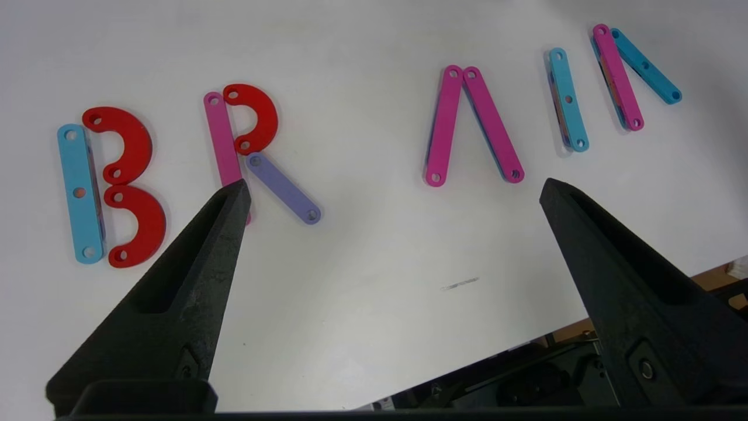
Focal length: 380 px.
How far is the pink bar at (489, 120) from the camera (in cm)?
40.5
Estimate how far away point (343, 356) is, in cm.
33.8
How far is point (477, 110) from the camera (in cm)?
39.0
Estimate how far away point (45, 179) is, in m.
0.32
